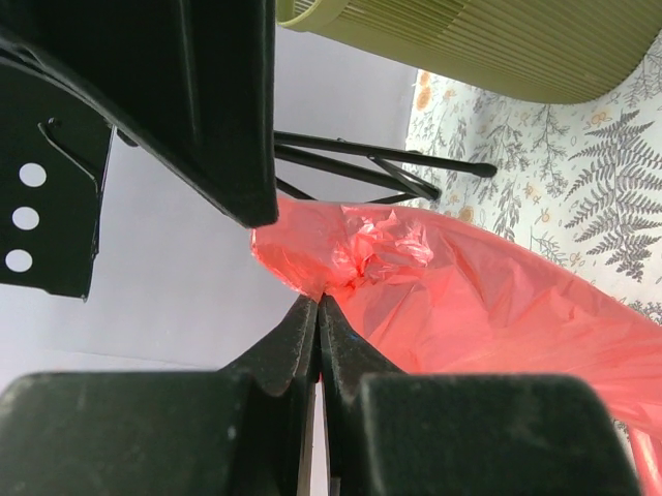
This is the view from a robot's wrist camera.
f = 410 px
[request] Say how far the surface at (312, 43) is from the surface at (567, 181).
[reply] About 46.1 centimeters.
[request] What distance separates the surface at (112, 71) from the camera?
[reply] About 9.4 centimeters.
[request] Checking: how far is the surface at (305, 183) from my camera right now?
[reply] About 67.2 centimeters.
